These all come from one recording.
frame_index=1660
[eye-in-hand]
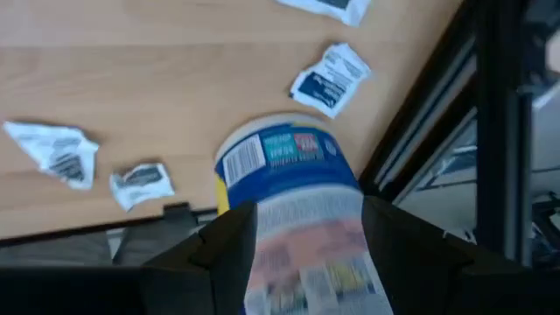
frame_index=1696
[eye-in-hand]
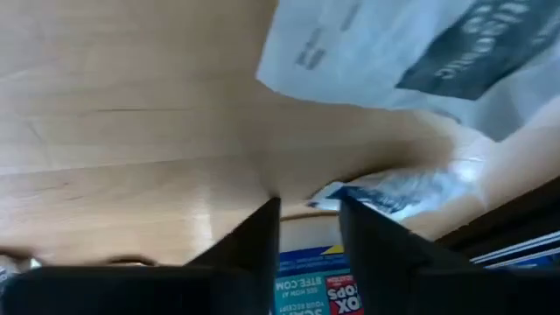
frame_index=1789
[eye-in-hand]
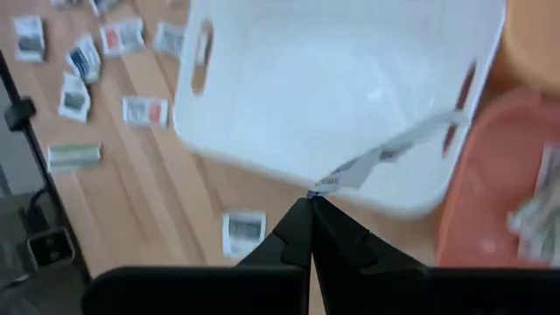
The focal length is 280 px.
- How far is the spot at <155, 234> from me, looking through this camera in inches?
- 13.2 in
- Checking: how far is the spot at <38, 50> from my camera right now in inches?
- 14.5 in
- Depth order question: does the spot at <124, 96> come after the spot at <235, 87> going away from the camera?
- yes
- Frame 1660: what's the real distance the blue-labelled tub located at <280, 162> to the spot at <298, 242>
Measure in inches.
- 2.1 in
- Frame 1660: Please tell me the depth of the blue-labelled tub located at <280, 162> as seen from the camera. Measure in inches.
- 7.0 in
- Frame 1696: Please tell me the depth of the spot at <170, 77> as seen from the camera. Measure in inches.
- 2.4 in
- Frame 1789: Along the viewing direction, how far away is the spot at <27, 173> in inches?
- 15.3 in
